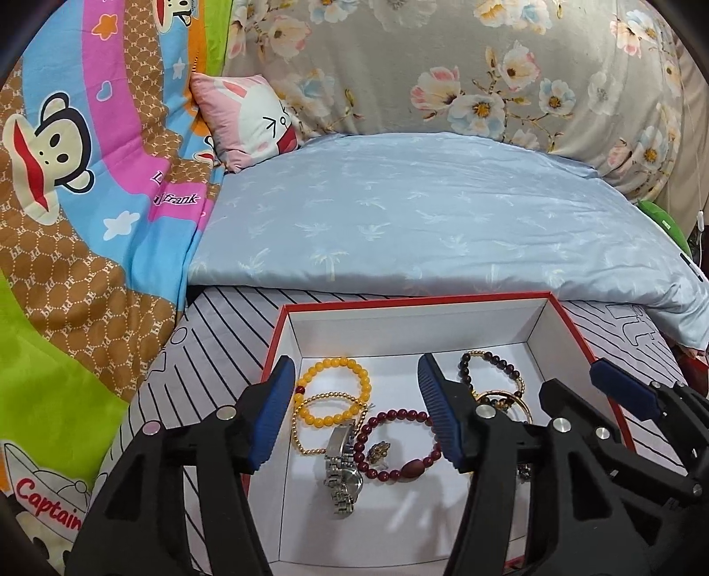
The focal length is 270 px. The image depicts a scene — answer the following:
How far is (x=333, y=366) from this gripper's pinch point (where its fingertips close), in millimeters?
104

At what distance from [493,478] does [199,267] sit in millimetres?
354

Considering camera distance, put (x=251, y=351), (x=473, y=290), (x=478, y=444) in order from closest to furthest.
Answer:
(x=478, y=444), (x=251, y=351), (x=473, y=290)

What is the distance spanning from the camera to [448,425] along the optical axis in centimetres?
7.6

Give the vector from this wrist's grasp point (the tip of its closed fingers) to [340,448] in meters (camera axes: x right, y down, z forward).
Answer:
(-0.010, 0.073, 0.030)

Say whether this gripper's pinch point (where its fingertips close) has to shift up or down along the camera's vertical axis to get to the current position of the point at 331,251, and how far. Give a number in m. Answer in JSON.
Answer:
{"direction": "up", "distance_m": 0.078}

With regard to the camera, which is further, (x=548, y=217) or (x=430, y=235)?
(x=548, y=217)

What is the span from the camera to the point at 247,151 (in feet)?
2.19

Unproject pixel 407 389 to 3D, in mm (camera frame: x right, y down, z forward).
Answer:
(43, 82, 209)

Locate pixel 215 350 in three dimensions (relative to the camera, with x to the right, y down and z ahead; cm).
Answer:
(-14.1, 6.3, 24.5)

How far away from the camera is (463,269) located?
27.5 centimetres

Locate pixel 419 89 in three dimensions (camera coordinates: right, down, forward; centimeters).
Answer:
(22.5, -69.0, 74.7)

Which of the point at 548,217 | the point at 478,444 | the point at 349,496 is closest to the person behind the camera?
the point at 478,444

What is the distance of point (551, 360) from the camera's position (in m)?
0.19

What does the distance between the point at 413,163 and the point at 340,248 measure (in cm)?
44.0

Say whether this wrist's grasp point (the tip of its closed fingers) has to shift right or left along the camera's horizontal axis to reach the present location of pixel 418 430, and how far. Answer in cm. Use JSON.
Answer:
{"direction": "right", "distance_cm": 4.7}

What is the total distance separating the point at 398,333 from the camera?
0.715ft

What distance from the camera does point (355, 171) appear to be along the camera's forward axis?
0.57m

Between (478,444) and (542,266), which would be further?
(542,266)

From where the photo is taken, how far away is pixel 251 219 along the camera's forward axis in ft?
1.29

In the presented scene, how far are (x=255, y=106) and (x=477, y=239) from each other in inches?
28.83

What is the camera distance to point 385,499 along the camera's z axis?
5.52 inches

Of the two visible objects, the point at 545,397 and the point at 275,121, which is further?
the point at 275,121

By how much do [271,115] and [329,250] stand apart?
0.68 metres

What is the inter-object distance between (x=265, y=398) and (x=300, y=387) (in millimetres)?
131

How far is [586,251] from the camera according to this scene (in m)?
0.31
